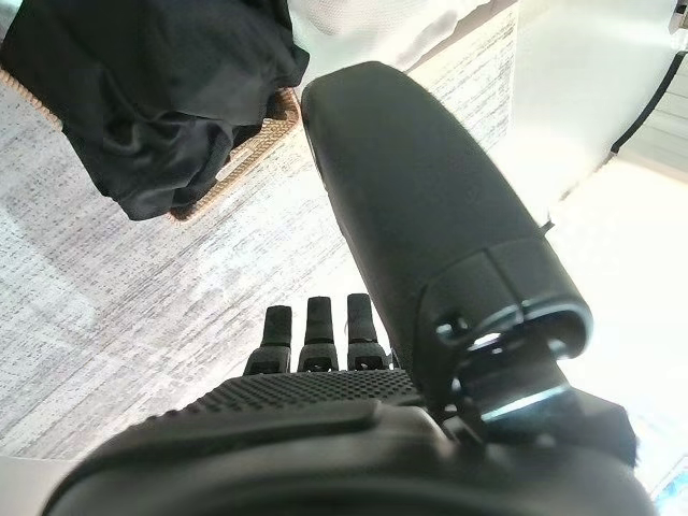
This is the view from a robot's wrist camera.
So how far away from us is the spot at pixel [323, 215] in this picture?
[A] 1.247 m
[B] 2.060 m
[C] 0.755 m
[A]
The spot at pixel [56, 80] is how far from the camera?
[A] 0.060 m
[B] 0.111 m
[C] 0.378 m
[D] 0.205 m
[C]
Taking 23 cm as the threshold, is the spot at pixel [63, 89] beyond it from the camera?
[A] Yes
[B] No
[A]
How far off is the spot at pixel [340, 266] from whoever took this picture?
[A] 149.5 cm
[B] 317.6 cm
[A]
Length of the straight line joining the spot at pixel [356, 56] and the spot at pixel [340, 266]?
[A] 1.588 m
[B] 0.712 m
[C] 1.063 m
[C]
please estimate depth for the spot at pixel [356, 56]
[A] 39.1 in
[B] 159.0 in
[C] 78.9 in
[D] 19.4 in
[D]
